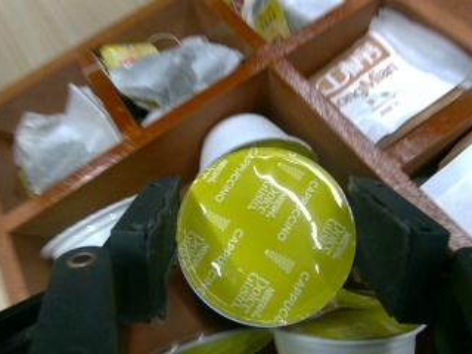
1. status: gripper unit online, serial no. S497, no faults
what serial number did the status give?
Serial no. S497
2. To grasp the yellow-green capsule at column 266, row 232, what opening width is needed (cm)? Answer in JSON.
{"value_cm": 5.3}
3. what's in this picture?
A gripper's black jaws are on either side of a capsule with a yellow-green cappuccino lid, above a wooden box of capsules and packets.
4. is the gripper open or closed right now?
The jaws are partly open, with one on each side of a round yellow-green lid.
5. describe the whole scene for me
A wooden box with dividers sits on a light surface, holding coffee capsules and several white or silvery packets. Two black gripper jaws reach in from the sides around a capsule with a yellow-green lid. More capsules with white cups are underneath and behind it.
